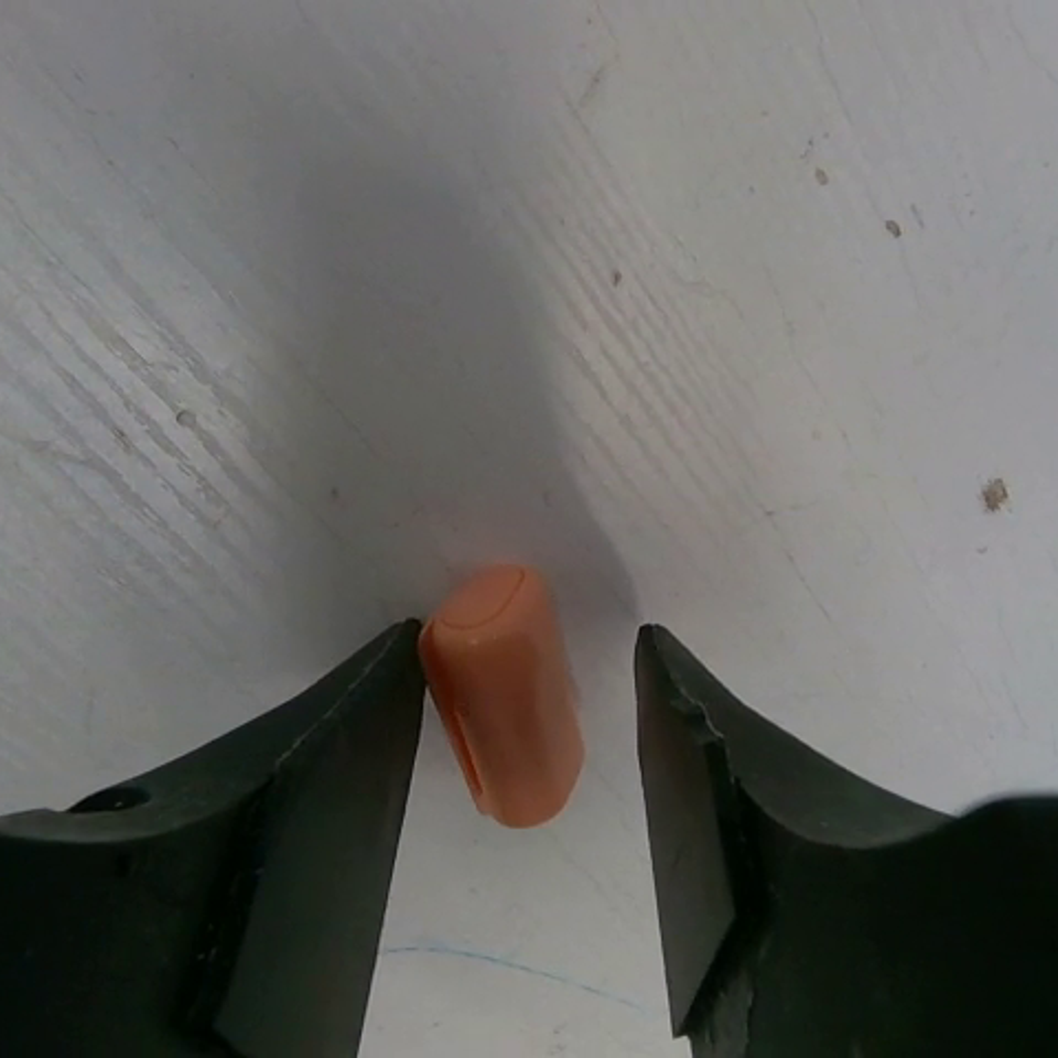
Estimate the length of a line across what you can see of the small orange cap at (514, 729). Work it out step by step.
True size ≈ 4.4 cm
Endpoints: (471, 577), (541, 823)
Size in pixels = √((541 - 471)² + (823 - 577)²) = 256 px
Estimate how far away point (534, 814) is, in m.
0.14
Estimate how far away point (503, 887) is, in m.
0.18
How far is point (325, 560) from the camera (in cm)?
14.0
